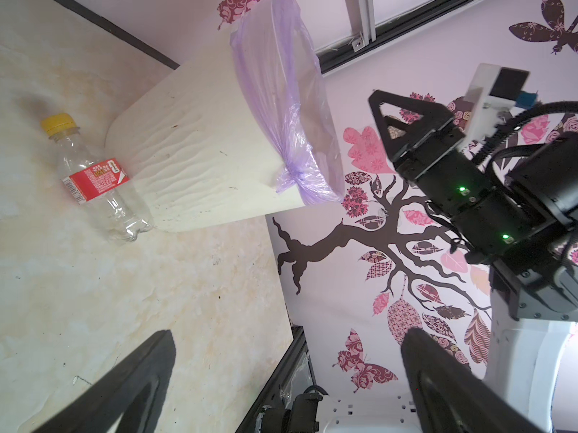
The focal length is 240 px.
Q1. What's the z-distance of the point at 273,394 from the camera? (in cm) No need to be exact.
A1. About 58 centimetres.

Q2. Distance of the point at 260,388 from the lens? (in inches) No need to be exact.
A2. About 22 inches.

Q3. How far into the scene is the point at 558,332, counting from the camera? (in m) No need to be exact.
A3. About 0.26 metres.

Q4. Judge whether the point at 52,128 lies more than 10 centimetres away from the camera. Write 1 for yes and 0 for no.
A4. 1

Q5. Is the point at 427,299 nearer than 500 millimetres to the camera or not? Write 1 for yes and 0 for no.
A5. 0

